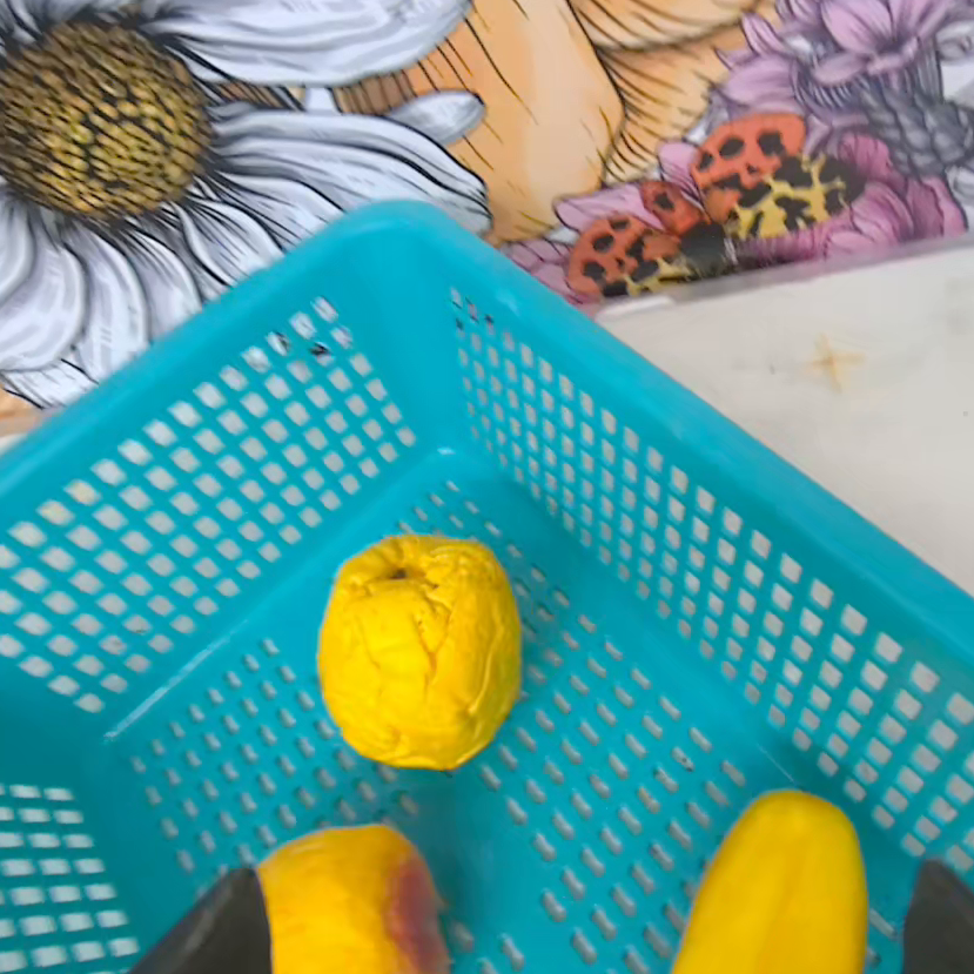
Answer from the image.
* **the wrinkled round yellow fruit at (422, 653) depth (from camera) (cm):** 24.1
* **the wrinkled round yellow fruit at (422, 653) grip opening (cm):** 6.5
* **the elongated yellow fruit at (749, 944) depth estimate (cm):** 20.5
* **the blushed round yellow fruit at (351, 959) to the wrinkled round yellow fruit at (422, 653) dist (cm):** 7.7
